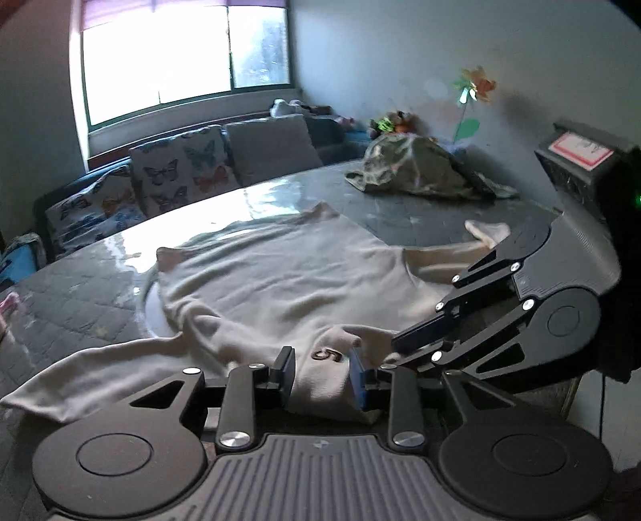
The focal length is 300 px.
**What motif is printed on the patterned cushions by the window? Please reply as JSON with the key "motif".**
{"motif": "butterflies"}

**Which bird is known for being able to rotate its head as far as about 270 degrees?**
The owl is known for being able to rotate its head that far.

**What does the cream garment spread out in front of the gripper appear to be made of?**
It appears to be made of a soft fabric.

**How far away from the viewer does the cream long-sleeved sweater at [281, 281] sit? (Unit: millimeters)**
Roughly 339 mm.

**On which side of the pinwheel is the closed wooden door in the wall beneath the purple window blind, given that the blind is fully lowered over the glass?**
The blind is raised, and no door is visible there.

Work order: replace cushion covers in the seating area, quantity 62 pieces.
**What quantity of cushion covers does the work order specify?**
The work order specifies 62 pieces.

